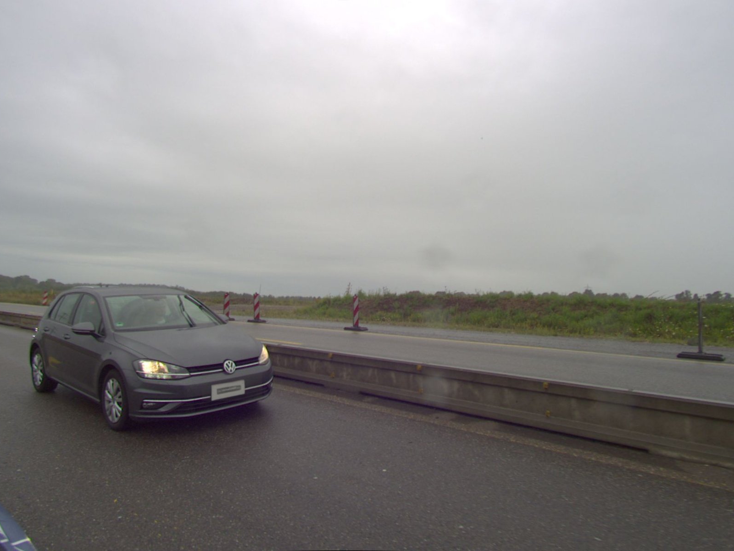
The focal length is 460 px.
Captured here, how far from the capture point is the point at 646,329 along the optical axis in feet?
56.4

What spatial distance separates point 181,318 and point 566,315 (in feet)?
56.4

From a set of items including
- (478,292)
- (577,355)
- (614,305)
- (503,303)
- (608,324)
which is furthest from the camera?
(478,292)

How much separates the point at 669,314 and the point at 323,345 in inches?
537

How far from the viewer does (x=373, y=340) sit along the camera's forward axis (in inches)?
500

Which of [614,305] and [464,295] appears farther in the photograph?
[464,295]

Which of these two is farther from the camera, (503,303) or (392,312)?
(392,312)

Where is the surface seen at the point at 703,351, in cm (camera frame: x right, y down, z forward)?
(805, 175, 1134)

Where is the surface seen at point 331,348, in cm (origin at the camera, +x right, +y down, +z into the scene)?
(-86, 170, 1097)

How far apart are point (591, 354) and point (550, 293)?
41.4ft

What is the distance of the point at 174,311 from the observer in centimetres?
653

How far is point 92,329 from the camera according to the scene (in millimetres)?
5327

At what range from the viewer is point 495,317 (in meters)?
21.2

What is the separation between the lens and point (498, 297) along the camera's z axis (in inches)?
916

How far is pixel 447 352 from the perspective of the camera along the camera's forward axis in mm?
10582

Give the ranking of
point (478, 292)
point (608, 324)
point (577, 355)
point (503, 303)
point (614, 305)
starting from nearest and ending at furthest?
point (577, 355) < point (608, 324) < point (614, 305) < point (503, 303) < point (478, 292)

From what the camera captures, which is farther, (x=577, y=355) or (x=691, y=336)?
(x=691, y=336)

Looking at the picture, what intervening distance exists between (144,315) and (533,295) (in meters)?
19.1

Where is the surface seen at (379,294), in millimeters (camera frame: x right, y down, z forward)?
(762, 1178, 29601)

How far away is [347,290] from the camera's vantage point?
3279cm

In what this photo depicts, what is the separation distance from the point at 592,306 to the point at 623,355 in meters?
10.2

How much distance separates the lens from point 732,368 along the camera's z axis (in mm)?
8854

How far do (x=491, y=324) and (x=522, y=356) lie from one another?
10.7m
